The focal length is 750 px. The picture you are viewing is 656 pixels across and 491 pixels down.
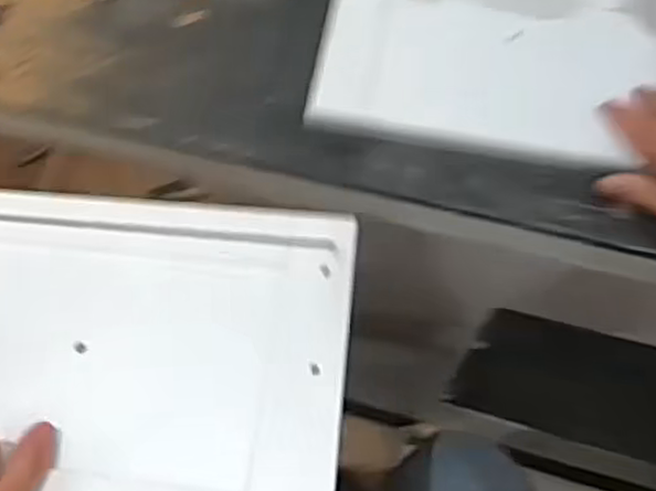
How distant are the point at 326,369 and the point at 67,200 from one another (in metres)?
0.227

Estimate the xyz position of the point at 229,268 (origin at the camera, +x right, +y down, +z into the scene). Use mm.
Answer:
(-61, 13, 458)

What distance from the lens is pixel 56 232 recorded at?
0.478m

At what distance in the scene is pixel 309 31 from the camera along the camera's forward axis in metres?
0.578

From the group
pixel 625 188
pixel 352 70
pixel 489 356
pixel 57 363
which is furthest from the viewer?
pixel 489 356

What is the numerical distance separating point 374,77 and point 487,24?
0.104m

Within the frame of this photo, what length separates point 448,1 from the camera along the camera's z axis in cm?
59.7

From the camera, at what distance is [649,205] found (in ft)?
1.658

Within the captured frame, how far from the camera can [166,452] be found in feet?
1.253

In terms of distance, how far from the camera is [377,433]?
116.5 centimetres

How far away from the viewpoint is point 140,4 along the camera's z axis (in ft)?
1.959

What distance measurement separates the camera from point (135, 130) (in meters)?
0.554

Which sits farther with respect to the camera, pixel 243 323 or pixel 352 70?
pixel 352 70

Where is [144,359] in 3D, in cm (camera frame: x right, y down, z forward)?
(-10.4, 6.2, 42.1)

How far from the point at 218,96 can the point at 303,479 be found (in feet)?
1.002

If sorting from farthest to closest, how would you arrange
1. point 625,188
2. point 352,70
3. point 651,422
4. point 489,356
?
point 489,356
point 651,422
point 352,70
point 625,188

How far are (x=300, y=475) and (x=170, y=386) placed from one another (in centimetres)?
8.8

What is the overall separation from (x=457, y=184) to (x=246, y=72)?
0.598 ft

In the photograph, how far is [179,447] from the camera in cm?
38.5

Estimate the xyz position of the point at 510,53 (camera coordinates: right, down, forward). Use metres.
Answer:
(0.144, -0.154, 0.593)

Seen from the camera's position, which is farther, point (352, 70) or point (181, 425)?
point (352, 70)

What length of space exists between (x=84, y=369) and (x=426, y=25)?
0.371 meters
